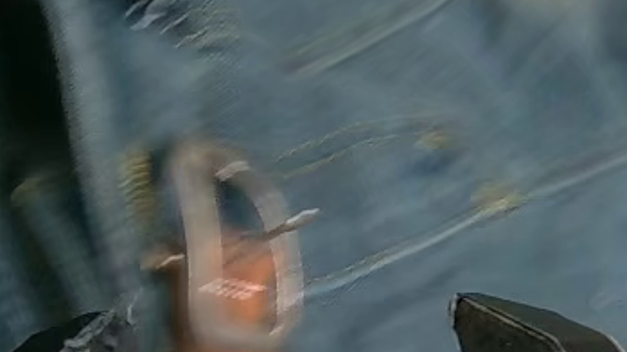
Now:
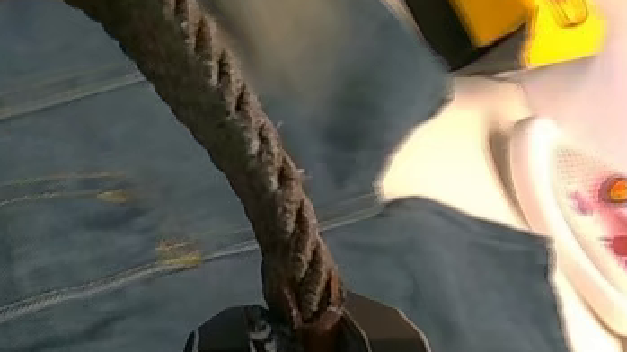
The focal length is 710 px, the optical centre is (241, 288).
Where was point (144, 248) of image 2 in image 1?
[464, 195]
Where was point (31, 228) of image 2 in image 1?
[365, 180]
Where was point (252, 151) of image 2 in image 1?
moved
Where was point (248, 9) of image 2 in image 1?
out of view
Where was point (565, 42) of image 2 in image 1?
out of view
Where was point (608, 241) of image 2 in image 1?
out of view
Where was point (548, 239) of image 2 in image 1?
out of view
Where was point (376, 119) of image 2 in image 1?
out of view
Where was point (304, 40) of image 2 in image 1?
out of view
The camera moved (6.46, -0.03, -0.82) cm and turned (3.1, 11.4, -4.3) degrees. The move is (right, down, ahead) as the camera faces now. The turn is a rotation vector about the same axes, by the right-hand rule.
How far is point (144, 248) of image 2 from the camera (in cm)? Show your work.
In image 1: (464, 195)
Lens distortion: small
With the camera's turn undone = (464, 195) rotated by (-3.1, -11.4, 4.3) degrees = (320, 248)
Disparity in x = 320 - 144 = 176 px
Pixels from centre = 320 - 241 = 79 px
Depth = (focal length × move right - pixels from centre × move ahead) / disparity = (710 × 6.46 - 79 × (-0.82)) / 176 = (4586.6 - (-64.78)) / 176 = 4651.38 / 176 = 26.4 cm
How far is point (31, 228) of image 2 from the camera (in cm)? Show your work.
In image 1: (365, 180)
Lens distortion: small
With the camera's turn undone = (365, 180) rotated by (-3.1, -11.4, 4.3) degrees = (228, 225)
Disparity in x = 228 - 31 = 197 px
Pixels from centre = 228 - 241 = -13 px
Depth = (focal length × move right - pixels from centre × move ahead) / disparity = (710 × 6.46 - (-13) × (-0.82)) / 197 = (4586.6 - 10.66) / 197 = 4575.94 / 197 = 23.2 cm
